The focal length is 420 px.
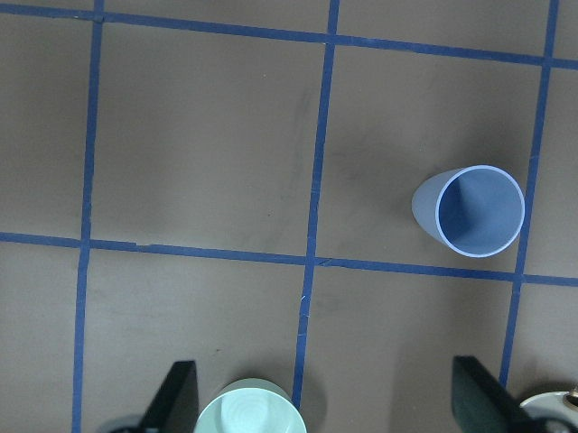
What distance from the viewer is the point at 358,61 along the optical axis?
440mm

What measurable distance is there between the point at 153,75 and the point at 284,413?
0.39 meters

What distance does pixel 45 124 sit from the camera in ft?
1.44

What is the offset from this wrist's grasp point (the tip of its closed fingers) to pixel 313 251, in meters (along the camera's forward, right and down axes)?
(0.299, 0.014, -0.021)

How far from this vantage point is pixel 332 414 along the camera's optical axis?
48.0 cm

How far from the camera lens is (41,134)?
1.444ft

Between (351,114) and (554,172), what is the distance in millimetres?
234

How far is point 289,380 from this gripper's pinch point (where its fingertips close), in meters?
0.34

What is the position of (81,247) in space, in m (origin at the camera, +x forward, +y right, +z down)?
(0.453, -0.225, 0.032)

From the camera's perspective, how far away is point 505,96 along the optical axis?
0.45 meters

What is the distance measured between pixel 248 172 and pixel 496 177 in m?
0.24

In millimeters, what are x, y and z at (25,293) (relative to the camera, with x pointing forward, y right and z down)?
(455, -288, 83)

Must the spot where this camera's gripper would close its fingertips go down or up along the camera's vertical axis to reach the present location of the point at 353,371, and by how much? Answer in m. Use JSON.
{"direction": "down", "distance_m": 0.116}

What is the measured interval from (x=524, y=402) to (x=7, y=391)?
0.58 metres

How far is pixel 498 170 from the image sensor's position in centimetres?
35.2

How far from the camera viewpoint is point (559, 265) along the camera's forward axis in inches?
18.52

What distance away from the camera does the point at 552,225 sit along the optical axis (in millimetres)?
466

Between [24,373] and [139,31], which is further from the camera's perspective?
[24,373]

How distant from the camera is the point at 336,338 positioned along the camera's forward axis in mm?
470

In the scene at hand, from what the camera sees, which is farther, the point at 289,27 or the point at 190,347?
the point at 190,347

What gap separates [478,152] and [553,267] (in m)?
0.16

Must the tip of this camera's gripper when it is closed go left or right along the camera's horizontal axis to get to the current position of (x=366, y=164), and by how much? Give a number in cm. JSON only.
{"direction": "right", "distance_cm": 7.0}

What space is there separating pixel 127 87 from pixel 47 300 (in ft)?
0.81

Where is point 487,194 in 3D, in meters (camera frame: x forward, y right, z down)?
(0.402, 0.189, -0.023)

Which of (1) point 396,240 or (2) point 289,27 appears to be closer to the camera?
(2) point 289,27
